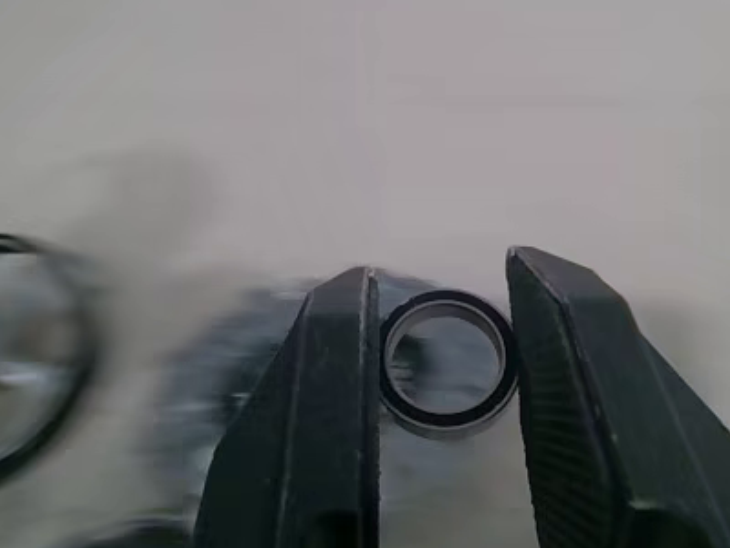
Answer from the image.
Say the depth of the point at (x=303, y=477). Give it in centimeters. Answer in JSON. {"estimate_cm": 6.4}
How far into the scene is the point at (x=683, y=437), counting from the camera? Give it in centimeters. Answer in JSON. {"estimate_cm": 6.4}
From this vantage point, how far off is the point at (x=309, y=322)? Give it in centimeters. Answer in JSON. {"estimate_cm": 7.9}
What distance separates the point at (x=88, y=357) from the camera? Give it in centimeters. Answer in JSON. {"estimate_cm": 24.0}
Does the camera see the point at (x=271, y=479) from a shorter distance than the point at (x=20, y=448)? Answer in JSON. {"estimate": true}
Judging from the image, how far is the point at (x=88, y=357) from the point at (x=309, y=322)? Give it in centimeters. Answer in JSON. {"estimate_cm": 18.3}
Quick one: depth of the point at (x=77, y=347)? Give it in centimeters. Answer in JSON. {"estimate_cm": 24.3}
